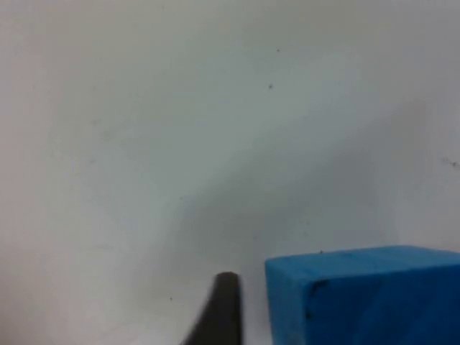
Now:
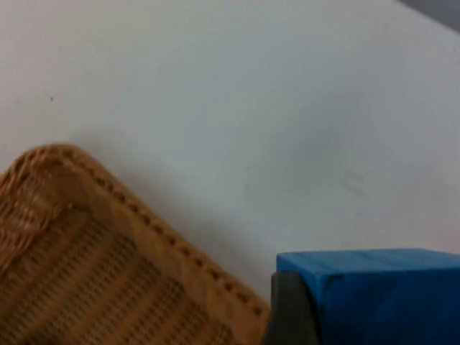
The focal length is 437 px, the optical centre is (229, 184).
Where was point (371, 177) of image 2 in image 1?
out of view
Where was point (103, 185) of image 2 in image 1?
out of view
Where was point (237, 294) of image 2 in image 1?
out of view
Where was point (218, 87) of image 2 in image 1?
[260, 119]
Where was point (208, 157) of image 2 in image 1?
[180, 303]
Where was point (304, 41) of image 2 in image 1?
out of view
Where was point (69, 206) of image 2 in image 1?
out of view
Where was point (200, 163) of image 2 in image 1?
[157, 317]
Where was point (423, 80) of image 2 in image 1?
out of view
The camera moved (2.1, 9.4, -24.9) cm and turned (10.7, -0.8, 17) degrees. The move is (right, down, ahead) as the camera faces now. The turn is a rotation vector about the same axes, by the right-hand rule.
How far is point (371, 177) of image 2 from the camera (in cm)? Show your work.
In image 1: out of view, so can't triangulate
Depth by eye ≈ 38.9 cm
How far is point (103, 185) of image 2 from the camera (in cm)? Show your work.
In image 1: out of view, so can't triangulate
Depth by eye ≈ 30.6 cm
